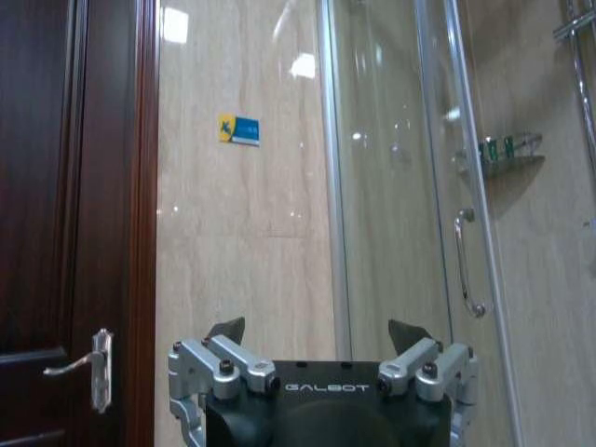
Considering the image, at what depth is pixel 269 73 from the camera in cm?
97.1

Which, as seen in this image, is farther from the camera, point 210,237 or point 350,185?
point 350,185

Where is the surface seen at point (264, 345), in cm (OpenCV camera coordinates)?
(-11.5, 25.1, 86.2)

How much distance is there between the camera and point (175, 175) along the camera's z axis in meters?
0.828

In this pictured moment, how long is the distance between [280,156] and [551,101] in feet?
3.446

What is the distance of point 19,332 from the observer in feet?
2.397

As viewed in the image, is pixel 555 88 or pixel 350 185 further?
pixel 555 88

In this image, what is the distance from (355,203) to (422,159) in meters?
0.265

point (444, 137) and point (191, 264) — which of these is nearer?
point (444, 137)

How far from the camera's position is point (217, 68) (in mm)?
905

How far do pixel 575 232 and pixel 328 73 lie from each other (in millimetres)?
959

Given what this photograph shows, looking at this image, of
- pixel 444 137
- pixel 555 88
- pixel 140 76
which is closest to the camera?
pixel 444 137

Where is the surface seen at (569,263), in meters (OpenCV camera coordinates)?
(0.938, 0.093, 1.067)

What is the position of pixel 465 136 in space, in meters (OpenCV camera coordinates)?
(0.326, -0.139, 0.612)

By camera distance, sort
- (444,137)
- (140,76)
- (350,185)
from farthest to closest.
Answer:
(350,185)
(140,76)
(444,137)

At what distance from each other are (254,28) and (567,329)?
132.6 cm

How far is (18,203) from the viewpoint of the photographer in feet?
2.488

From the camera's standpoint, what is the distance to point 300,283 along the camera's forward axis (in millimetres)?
927

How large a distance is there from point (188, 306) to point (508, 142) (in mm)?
1326

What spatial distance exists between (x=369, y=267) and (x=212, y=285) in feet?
1.533

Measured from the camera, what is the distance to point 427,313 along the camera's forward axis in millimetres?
740

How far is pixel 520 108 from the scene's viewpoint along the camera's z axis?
1.251 meters

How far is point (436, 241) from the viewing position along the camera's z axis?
72.1 centimetres
